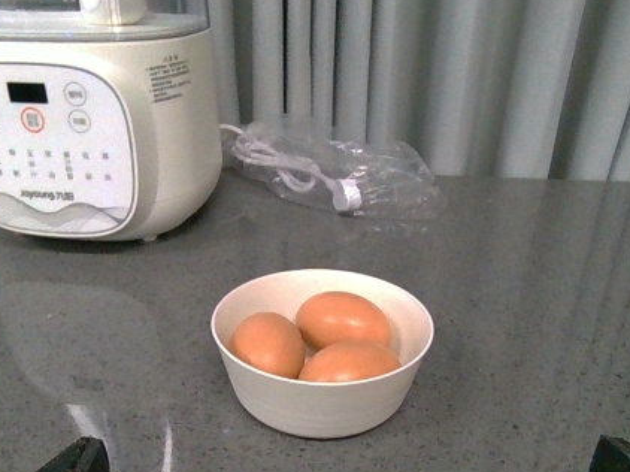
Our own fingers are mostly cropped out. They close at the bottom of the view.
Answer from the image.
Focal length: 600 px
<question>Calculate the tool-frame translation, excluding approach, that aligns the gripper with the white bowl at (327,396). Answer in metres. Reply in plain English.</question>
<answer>The sideways and vertical offset from the gripper's axis to the white bowl at (327,396) is 0.009 m to the right and 0.102 m down.</answer>
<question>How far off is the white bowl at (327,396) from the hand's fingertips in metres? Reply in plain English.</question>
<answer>The white bowl at (327,396) sits 0.181 m from the gripper's fingertips.</answer>
